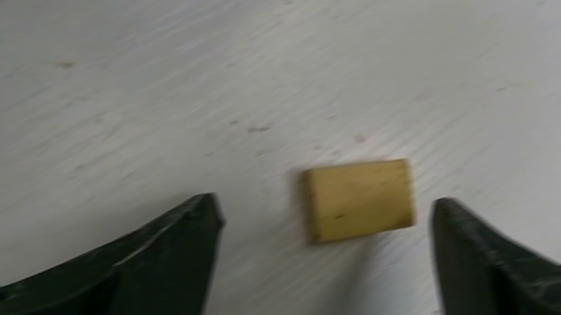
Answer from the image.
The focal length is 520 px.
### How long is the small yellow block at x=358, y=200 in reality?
3.4 cm

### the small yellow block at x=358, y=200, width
2.2 cm

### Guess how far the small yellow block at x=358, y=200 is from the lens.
15.6 cm

